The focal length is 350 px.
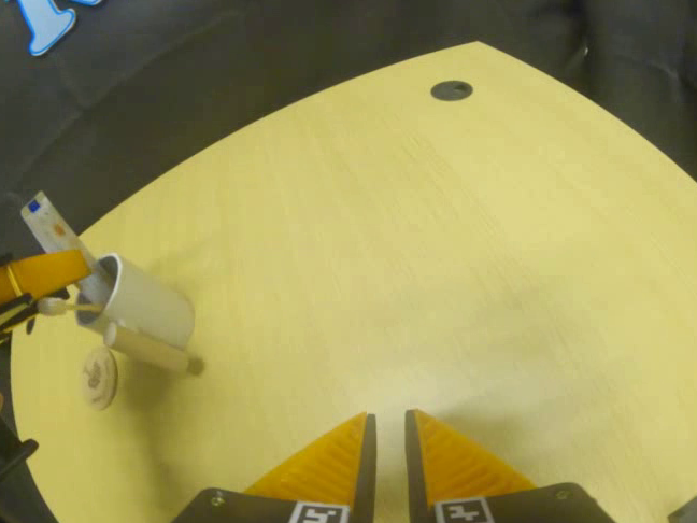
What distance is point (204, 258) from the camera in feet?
1.287

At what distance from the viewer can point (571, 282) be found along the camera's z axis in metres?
0.236

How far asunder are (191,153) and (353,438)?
0.595 meters

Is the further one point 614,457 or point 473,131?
point 473,131

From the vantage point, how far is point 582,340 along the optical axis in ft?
0.687

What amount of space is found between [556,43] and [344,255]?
62.4cm

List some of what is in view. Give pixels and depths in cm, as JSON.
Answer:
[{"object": "cup", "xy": [147, 309], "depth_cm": 28.0}]

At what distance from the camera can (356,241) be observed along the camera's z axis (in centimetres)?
33.3

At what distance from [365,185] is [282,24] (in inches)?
13.36

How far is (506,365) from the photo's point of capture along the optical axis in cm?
22.4

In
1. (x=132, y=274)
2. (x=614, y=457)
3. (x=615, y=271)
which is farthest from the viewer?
(x=132, y=274)

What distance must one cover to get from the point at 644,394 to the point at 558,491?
0.642 ft

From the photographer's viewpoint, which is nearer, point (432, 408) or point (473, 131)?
point (432, 408)

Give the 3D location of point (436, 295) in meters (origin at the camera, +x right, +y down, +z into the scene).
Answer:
(0.072, 0.032, 0.275)

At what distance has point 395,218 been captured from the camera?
13.06 inches

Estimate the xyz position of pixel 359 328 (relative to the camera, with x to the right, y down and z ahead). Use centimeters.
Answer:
(0.9, 6.4, 28.3)

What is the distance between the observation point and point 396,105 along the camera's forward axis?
0.434 m

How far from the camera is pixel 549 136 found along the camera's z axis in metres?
0.321
